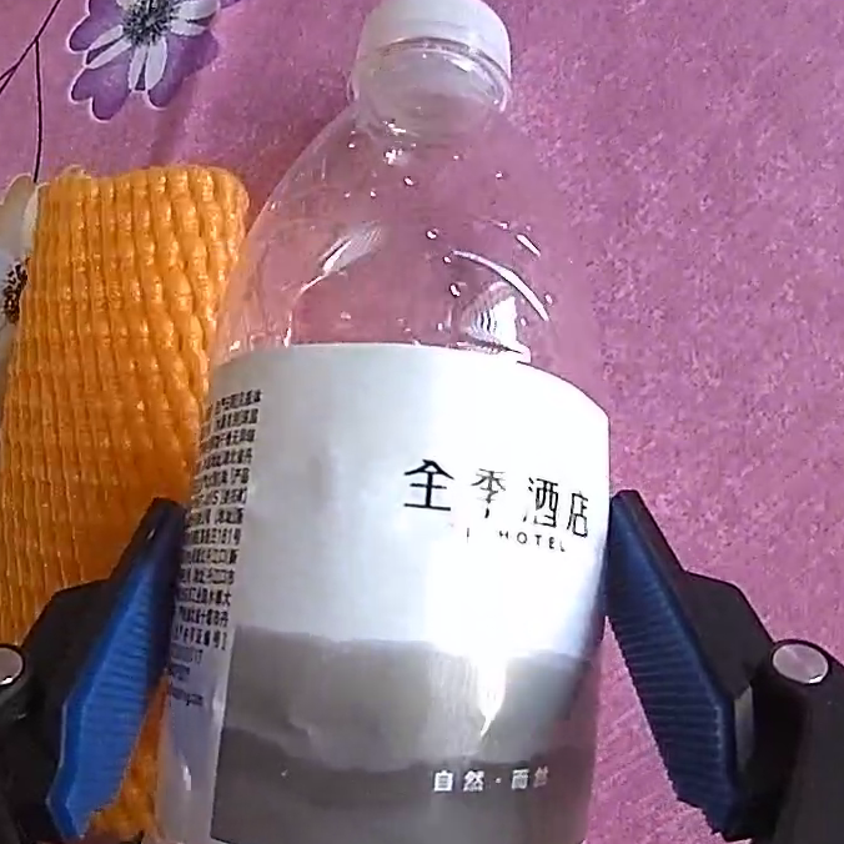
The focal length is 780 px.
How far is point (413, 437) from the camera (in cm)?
9.3
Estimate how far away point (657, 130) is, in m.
0.153
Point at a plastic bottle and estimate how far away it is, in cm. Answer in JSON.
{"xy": [387, 592], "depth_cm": 8.6}
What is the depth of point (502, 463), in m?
0.094
